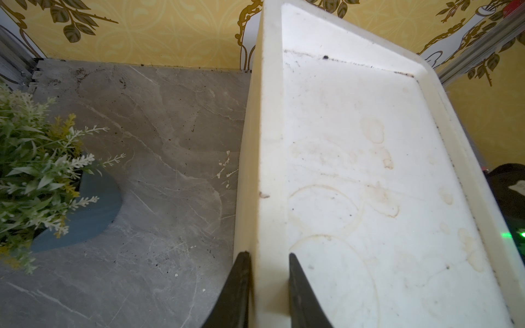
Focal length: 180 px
From the wrist camera view, how far is the potted plant located at column 48, row 189 from the fingertips? Give it in inches. Answer: approx. 8.4 inches
